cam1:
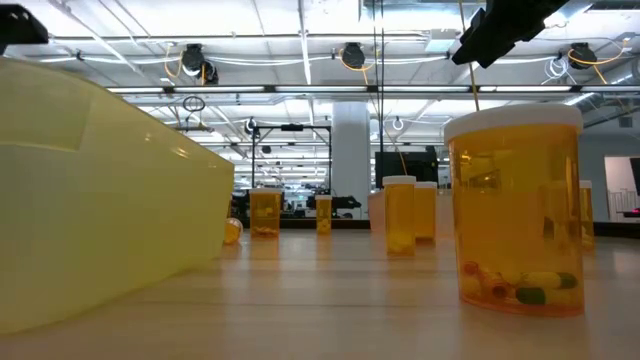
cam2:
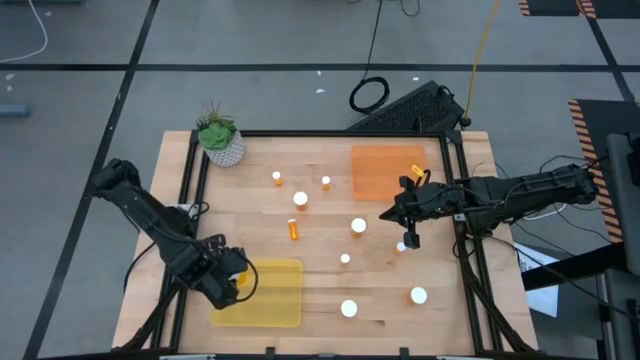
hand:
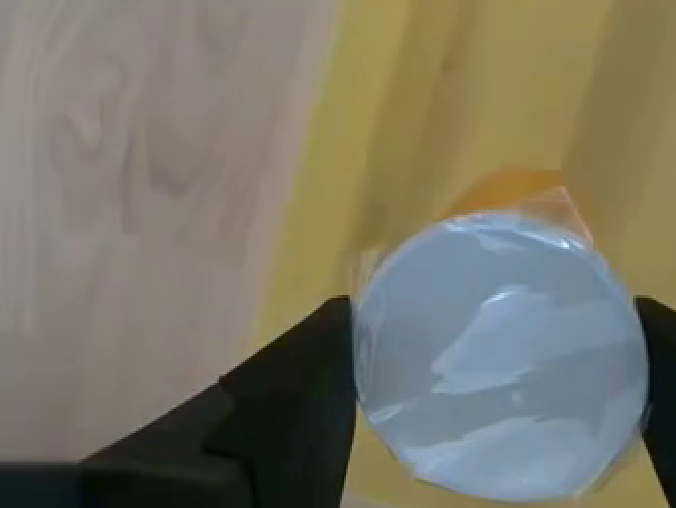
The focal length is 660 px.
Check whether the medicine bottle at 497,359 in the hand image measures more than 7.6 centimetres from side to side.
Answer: No.
